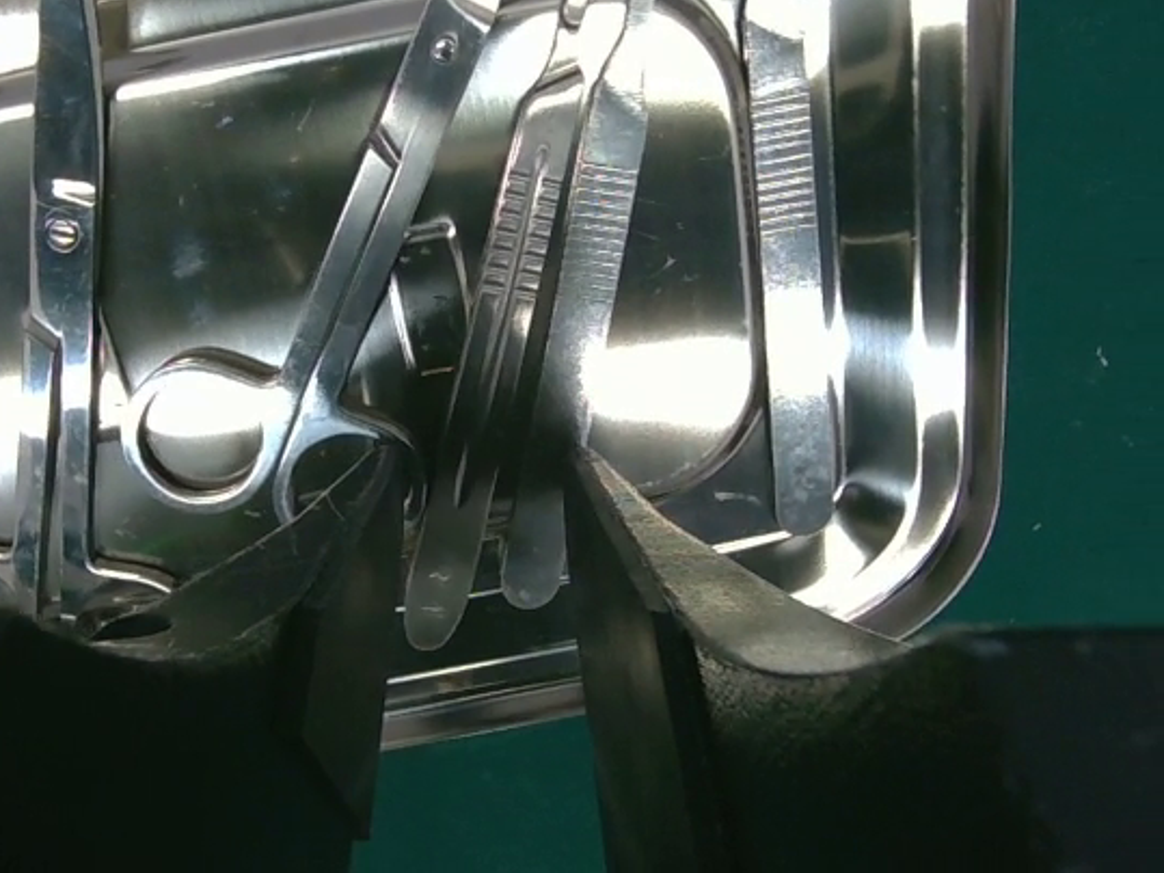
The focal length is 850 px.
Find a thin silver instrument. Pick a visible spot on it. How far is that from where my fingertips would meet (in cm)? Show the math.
Where the fingertips would meet: pixel (482, 470), depth: about 14.9 cm
Thin silver instrument: pixel (772, 20), depth: about 13.3 cm
Ahead = object depth - fingertip depth = 13.3 - 14.9 = -1.6 cm
Right of the fingertips: about 4.6 cm
Down from the fingertips: about -7.3 cm
Straight-line distance = sqrt(ahead^2 + right^2 + down^2) = sqrt((-1.6)^2 + 4.6^2 + (-7.3)^2) = 8.8 cm
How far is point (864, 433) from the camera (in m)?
0.16
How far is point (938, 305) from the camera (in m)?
0.15
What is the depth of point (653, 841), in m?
0.07
